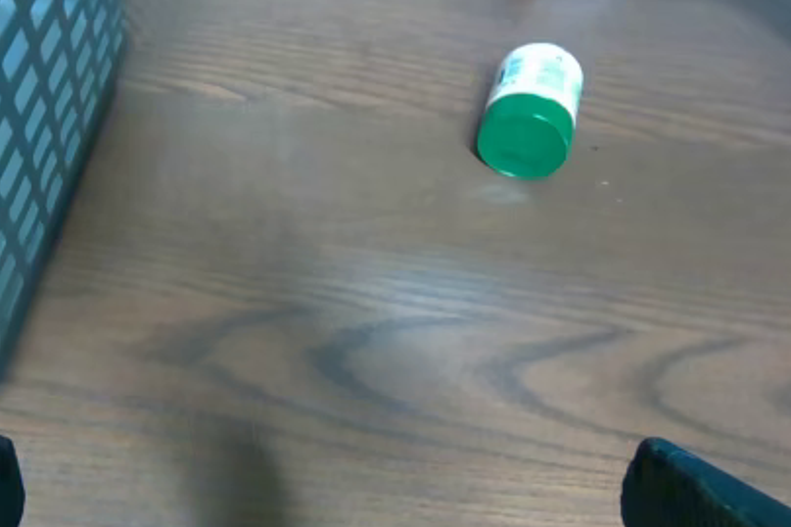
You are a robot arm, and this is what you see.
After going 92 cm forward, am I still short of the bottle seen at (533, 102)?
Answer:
no
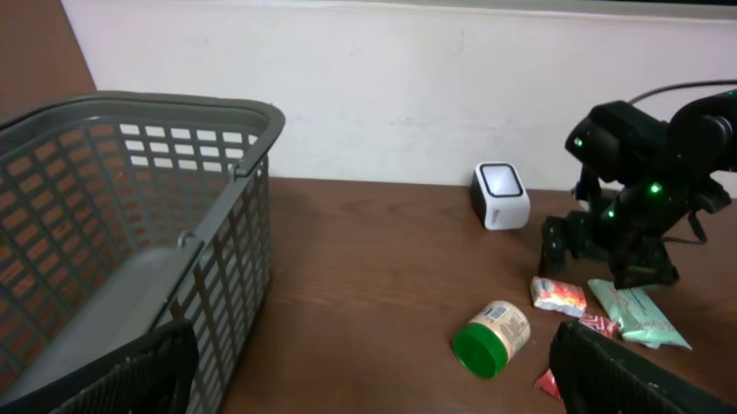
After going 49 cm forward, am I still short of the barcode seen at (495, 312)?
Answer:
no
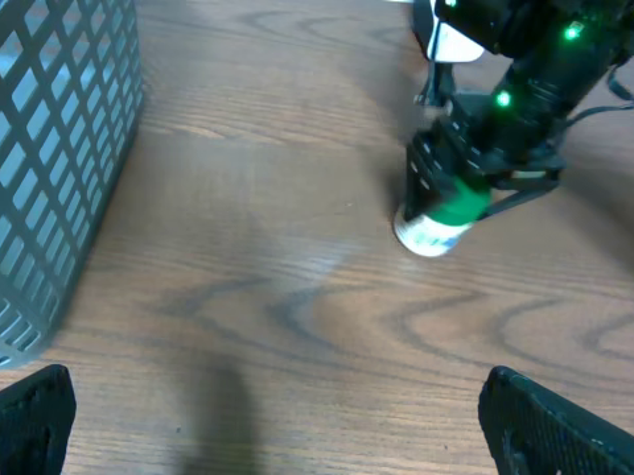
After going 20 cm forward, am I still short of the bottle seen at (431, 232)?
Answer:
yes
